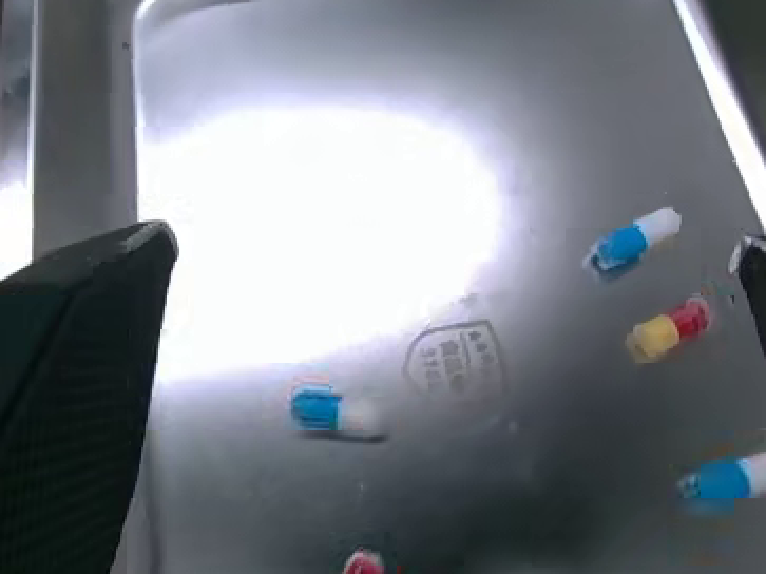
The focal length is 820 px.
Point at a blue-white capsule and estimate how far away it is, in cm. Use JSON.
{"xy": [319, 410], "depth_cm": 18.2}
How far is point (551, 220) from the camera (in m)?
0.21
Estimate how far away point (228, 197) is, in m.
0.21
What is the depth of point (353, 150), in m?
0.22
